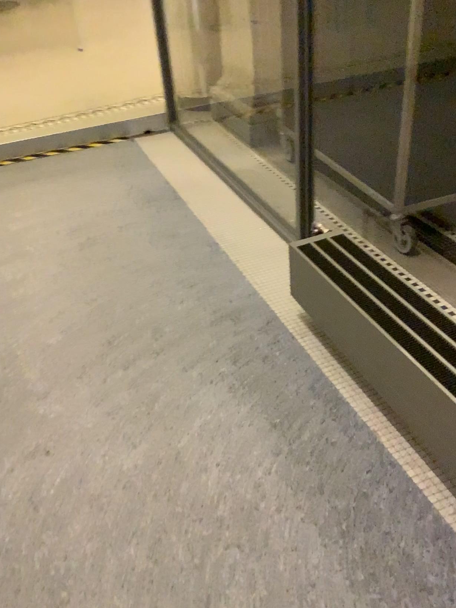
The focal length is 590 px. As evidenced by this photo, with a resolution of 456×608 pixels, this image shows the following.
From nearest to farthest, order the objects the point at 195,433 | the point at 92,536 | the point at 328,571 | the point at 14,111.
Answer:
the point at 328,571 < the point at 92,536 < the point at 195,433 < the point at 14,111

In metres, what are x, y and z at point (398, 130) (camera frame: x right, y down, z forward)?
(0.63, -0.64, 2.19)

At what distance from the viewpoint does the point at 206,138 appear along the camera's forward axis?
377cm

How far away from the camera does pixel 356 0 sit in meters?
2.24

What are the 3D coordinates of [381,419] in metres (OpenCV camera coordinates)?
(0.43, 0.33, 1.65)

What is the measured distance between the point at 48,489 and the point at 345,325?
0.93m

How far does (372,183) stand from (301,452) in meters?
1.39

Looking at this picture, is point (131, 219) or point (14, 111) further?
point (14, 111)

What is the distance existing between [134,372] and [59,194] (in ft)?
5.46

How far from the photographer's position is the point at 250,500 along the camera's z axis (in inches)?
58.1

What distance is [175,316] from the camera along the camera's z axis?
2.17 m

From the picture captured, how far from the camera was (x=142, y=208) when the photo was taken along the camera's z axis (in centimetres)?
297

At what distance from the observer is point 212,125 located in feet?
13.2

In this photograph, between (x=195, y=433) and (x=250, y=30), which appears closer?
(x=195, y=433)

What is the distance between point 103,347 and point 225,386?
49 centimetres

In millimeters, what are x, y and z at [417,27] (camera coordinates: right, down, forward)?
(640, -932, 1996)

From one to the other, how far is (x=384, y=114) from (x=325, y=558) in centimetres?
166

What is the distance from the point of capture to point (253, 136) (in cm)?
361

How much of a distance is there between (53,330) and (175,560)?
3.55 ft

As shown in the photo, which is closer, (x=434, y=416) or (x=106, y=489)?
(x=434, y=416)

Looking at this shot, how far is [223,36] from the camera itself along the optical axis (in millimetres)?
3594

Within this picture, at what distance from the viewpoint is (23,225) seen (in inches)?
116

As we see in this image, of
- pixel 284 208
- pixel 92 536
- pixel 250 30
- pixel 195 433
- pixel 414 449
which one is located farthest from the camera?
pixel 250 30
